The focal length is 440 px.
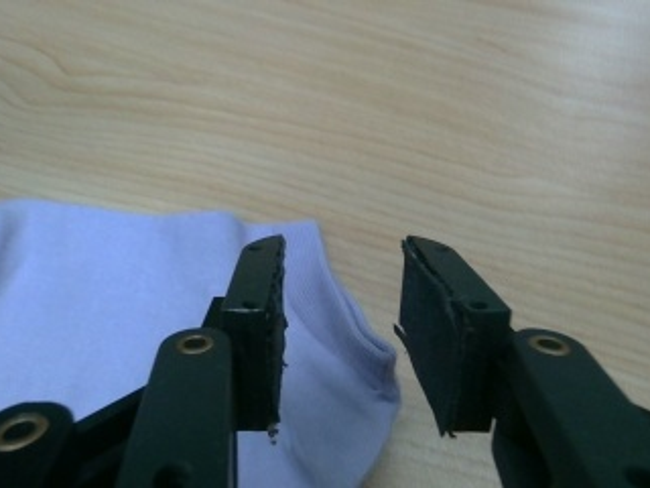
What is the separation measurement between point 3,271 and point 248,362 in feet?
0.403

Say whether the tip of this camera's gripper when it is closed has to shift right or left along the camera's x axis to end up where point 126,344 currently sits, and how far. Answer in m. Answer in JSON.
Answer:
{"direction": "left", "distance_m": 0.067}

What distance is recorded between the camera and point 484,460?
128 millimetres

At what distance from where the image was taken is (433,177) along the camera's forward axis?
0.611 ft

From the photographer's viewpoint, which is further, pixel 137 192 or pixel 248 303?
pixel 137 192

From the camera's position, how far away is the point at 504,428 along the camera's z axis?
0.071m

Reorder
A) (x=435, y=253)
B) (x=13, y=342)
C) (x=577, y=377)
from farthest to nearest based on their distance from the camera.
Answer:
1. (x=13, y=342)
2. (x=435, y=253)
3. (x=577, y=377)

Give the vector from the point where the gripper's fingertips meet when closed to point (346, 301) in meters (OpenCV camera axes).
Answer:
(0.003, 0.012, 0.027)

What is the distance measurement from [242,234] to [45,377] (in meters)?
0.077

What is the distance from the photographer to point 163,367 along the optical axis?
0.203 ft

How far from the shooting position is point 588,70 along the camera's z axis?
0.233 meters

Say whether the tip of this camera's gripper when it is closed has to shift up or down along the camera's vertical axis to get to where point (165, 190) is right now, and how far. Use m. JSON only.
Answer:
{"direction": "up", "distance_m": 0.028}

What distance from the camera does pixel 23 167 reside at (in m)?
0.177

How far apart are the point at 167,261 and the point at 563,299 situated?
141 millimetres

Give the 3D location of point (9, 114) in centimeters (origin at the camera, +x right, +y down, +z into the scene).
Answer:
(-14.4, -5.9, 19.3)

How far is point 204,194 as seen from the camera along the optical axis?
0.175 meters

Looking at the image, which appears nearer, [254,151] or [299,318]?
[299,318]

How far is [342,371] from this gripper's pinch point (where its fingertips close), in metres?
0.031

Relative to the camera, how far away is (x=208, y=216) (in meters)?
0.162

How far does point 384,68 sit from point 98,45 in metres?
0.149

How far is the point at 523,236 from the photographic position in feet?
0.565

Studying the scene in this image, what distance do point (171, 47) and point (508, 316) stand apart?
0.221 metres

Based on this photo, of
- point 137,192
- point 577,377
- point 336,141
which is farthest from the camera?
point 336,141

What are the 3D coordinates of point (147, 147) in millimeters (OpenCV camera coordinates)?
(-77, -42, 187)

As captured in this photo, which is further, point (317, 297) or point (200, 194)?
point (200, 194)

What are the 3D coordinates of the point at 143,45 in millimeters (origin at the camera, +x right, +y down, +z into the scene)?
(-95, -104, 226)

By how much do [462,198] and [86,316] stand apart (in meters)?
0.146
